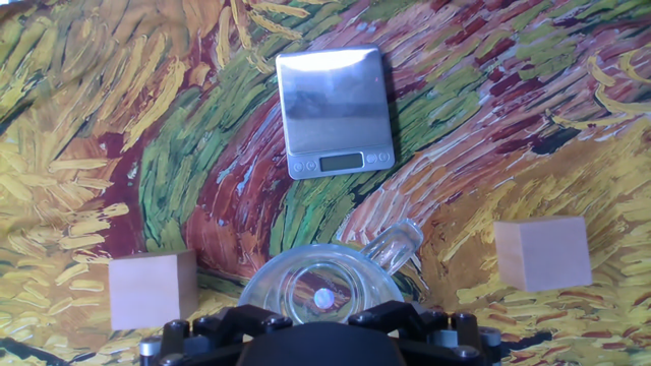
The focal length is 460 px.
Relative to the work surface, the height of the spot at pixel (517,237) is 5 cm.
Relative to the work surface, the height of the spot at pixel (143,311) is 6 cm.
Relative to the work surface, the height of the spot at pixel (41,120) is 0 cm.
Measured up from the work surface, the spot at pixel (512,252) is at 3 cm.
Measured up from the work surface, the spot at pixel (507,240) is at 3 cm.
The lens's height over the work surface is 46 cm.
